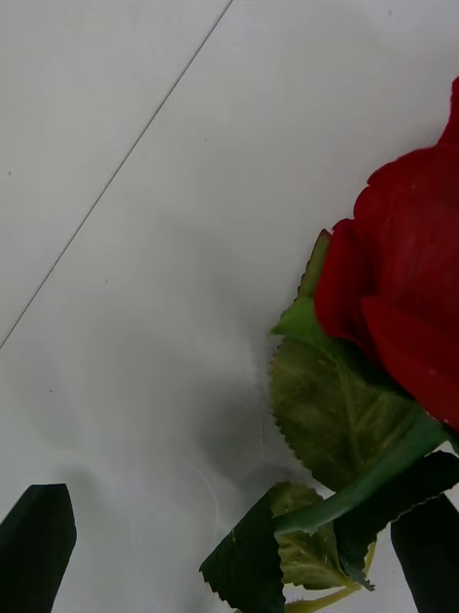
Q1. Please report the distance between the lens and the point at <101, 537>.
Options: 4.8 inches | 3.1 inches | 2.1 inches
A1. 4.8 inches

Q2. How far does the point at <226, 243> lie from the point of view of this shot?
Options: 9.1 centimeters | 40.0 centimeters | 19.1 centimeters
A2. 9.1 centimeters

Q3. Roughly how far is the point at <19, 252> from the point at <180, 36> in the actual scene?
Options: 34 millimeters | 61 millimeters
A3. 61 millimeters

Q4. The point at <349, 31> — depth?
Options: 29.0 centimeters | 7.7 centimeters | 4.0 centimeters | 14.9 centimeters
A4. 7.7 centimeters

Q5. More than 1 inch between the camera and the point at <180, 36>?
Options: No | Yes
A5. Yes

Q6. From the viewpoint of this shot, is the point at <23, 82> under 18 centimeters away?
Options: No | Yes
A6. Yes

